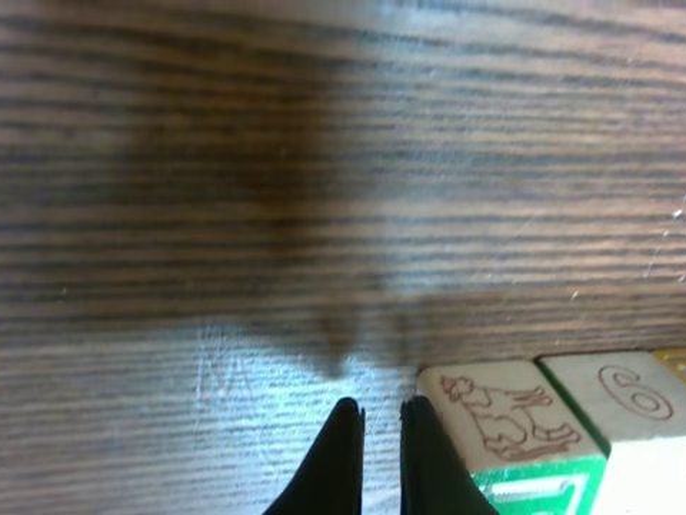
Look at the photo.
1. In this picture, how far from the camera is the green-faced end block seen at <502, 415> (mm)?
91 millimeters.
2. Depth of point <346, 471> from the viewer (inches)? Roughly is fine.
3 inches.
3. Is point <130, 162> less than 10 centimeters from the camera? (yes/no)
Yes.
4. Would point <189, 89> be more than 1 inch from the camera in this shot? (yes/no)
Yes.
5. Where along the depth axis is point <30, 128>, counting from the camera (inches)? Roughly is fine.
3 inches.
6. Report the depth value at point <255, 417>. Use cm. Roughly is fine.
11 centimeters.
